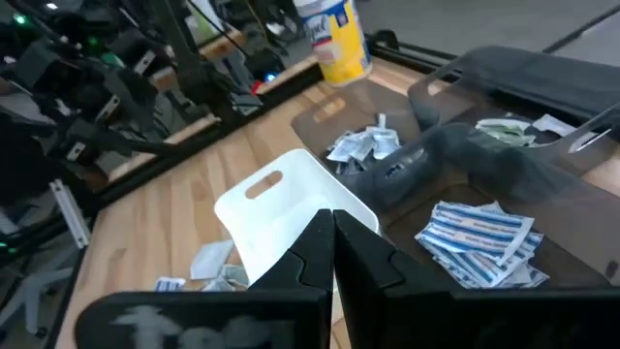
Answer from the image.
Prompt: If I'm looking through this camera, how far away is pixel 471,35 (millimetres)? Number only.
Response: 2602

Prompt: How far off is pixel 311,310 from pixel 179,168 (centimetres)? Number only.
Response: 74.8

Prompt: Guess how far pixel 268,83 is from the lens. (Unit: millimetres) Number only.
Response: 839

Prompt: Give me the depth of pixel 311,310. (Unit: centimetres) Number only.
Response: 3.4

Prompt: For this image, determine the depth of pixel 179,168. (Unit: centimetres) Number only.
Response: 72.1

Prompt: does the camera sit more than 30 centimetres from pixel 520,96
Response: Yes

